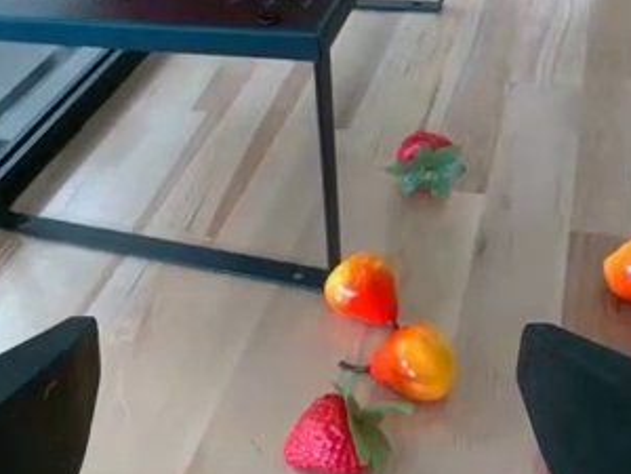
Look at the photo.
**Question:** For this image, determine the depth of the strawberry at x=327, y=435. (Unit: cm)
**Answer:** 25.6

**Question:** is pixel x=444, y=163 behind pixel x=314, y=376 depth-wise
Yes or no?
**Answer:** yes

**Question:** Determine whether pixel x=409, y=310 or pixel x=144, y=226 is closer to the camera.
**Answer:** pixel x=409, y=310

**Question:** Distance of pixel x=66, y=123 from the lens, in cm?
**Answer:** 46.0

**Question:** How far from pixel x=141, y=367 is the strawberry at x=327, y=435, in cm?
**Answer:** 10.5

